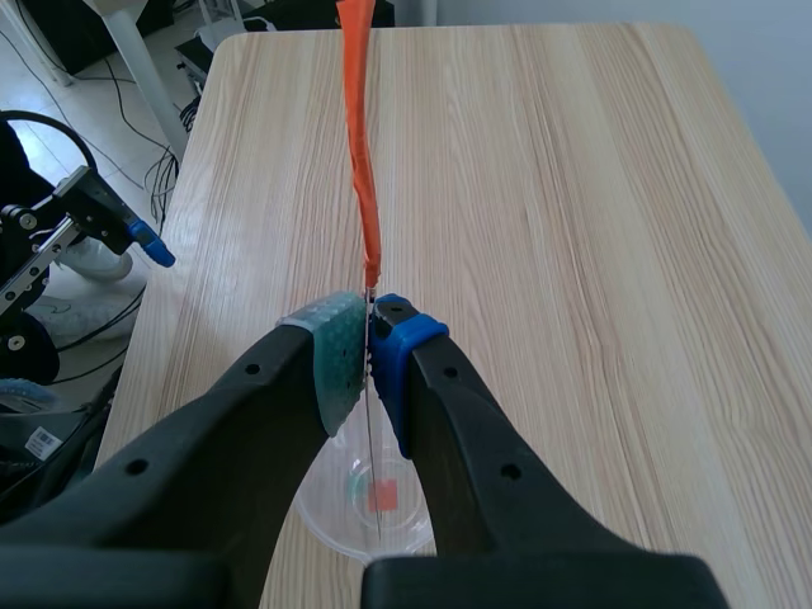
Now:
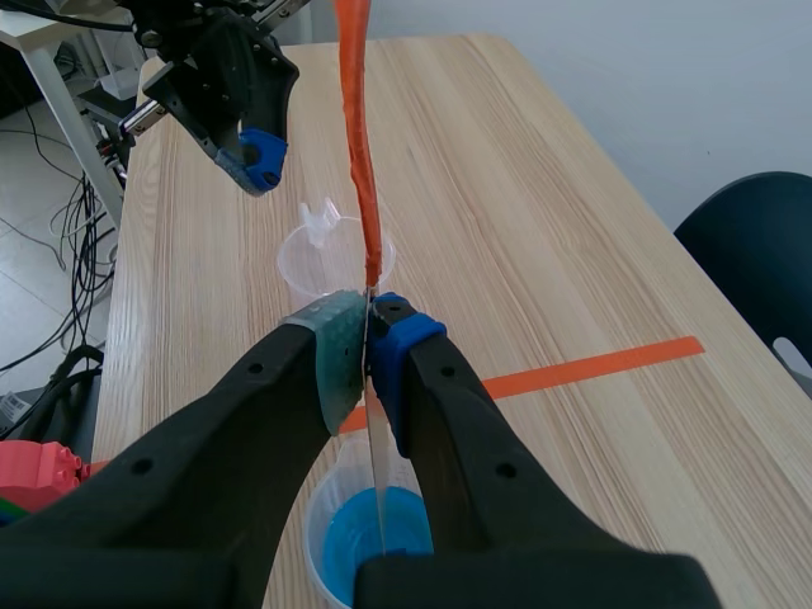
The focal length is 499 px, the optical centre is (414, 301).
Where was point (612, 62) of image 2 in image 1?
out of view
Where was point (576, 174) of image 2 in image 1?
[764, 280]
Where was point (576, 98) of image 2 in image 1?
[768, 110]
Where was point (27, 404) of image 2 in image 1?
[57, 439]
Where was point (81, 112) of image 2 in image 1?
[174, 68]
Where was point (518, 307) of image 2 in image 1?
[641, 519]
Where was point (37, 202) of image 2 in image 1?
[143, 143]
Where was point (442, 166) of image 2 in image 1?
[566, 242]
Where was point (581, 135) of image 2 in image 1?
[782, 209]
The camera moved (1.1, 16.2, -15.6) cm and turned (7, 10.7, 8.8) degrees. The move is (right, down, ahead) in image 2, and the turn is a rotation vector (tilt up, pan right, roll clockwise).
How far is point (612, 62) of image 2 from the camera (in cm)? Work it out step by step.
Same point in image 1: out of view, so can't triangulate
Estimated depth ≈ 93.8 cm
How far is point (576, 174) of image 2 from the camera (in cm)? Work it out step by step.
Same point in image 1: (764, 280)
Lens distortion: small
With the camera's turn undone = (764, 280) rotated by (-7, -10.7, -8.8) degrees = (637, 299)
Parallax in y = 299 - 174 = 125 px
Pixels from centre = 299 - 301 = -2 px
Depth = (focal length × move down - pixels from centre × move ahead) / parallax = (499 × 16.2 - (-2) × (-15.6)) / 125 = (8083.8 - 31.2) / 125 = 8052.6 / 125 = 64.4 cm
